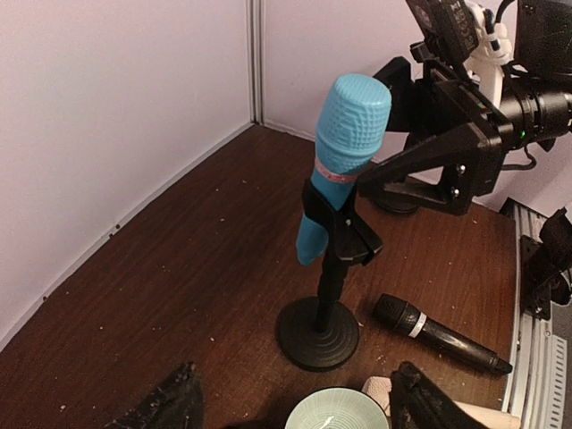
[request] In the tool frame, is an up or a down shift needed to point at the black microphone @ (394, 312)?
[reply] down
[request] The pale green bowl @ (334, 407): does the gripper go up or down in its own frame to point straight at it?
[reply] down
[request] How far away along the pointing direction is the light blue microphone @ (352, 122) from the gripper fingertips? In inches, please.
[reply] 4.3 in
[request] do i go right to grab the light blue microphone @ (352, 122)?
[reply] yes
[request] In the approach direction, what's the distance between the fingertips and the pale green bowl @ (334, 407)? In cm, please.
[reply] 11.9 cm
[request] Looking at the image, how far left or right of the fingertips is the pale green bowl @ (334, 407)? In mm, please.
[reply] right 43 mm
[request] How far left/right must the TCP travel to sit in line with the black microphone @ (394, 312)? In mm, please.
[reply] right 130 mm
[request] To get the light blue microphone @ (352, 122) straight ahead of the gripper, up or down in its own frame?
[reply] up
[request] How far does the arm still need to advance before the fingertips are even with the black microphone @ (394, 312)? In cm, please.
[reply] 23.0 cm
